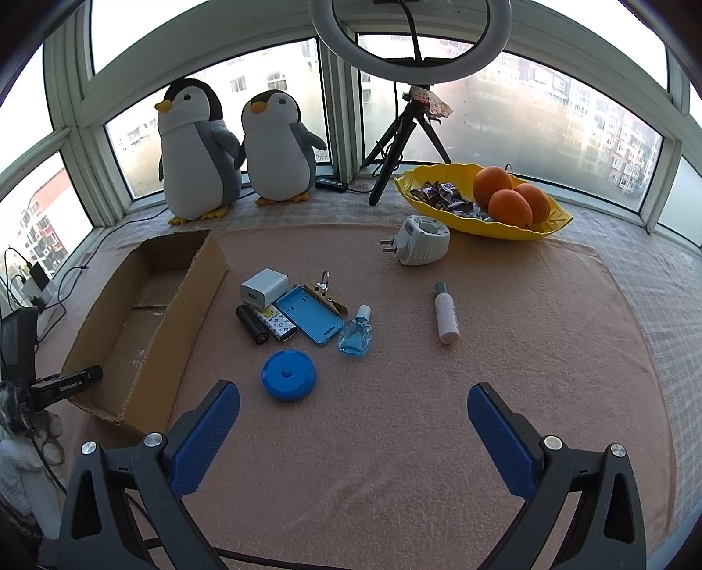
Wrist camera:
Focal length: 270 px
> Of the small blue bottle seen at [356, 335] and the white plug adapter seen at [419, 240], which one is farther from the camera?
The more distant is the white plug adapter.
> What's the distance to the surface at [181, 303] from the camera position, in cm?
I'd estimate 24.1 centimetres.
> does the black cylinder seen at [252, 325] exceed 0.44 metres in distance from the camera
nope
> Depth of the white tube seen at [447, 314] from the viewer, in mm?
It's 255 millimetres away.
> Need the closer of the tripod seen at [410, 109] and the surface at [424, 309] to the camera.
It's the surface at [424, 309].
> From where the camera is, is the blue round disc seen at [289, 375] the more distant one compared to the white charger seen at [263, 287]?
nope
